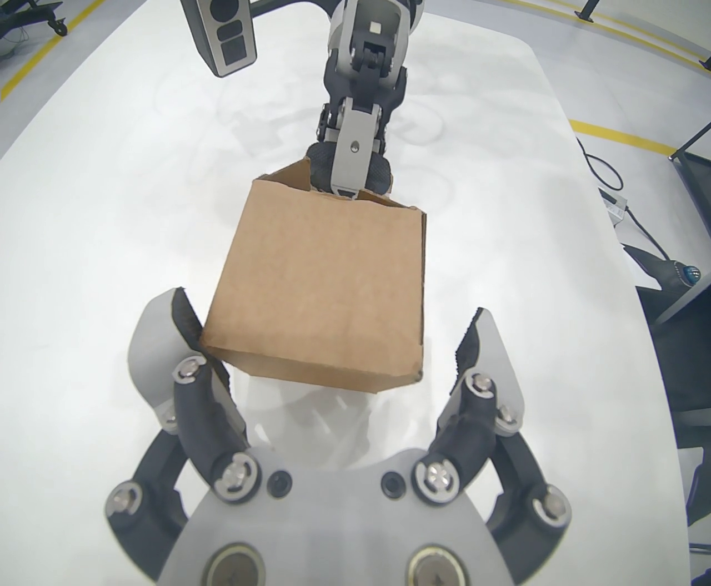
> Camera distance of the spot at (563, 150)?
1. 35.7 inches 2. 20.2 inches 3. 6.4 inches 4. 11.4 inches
4
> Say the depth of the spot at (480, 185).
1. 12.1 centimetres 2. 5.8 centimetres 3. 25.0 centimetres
3
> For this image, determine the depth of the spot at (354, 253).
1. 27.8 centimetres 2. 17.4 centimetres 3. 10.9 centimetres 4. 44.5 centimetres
3
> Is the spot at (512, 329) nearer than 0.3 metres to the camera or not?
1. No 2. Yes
2
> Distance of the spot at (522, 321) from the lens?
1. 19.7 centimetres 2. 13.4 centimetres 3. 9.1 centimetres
1
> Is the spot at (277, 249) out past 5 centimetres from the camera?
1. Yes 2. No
1
